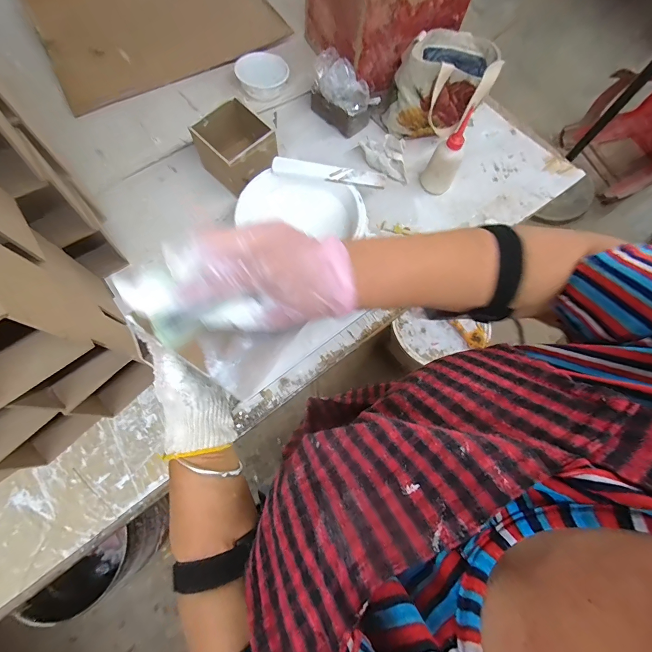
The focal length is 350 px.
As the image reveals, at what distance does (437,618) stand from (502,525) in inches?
2.01

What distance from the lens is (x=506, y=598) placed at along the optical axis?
0.15m

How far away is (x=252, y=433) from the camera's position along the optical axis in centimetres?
120.4

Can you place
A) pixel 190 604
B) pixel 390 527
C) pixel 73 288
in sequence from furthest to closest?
1. pixel 73 288
2. pixel 190 604
3. pixel 390 527

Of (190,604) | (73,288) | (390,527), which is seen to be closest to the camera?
(390,527)

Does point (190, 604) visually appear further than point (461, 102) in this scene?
No

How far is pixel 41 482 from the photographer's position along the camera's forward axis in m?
0.54

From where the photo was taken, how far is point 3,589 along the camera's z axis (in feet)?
1.63

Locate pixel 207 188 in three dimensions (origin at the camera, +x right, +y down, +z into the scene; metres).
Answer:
(-0.248, -0.287, 0.723)

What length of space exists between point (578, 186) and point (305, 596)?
1867 mm

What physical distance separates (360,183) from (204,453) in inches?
19.88

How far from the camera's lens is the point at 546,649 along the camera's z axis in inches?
5.00

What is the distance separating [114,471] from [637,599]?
62.6 centimetres

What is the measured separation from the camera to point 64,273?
1.547 ft

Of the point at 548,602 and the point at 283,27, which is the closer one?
the point at 548,602

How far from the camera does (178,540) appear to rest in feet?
0.90

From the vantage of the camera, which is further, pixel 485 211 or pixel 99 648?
pixel 99 648

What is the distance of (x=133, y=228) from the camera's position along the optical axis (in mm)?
681

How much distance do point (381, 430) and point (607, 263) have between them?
19.7 cm

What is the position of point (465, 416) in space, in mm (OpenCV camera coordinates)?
(87, 56, 215)

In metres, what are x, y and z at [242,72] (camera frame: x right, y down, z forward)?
(-0.179, -0.546, 0.747)

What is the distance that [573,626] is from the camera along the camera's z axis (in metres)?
0.13

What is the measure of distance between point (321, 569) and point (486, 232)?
0.849 feet
